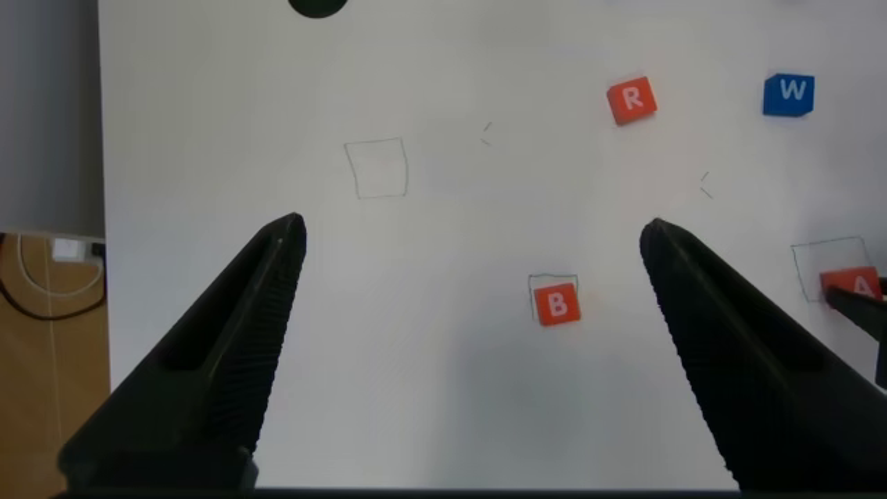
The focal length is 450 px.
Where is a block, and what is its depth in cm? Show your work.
Location: (790, 89)
Edge pixels: (787, 115), (790, 75)
Size in pixels = √((790 - 787)² + (115 - 75)²) = 40 px
Real size ≈ 3.1 cm
Distance = focal length · real size / size in pixels = 450 · 3.1 / 40 = 34.9 cm
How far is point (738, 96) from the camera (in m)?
0.37
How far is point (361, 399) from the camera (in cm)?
36.6
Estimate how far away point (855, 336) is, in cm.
35.3
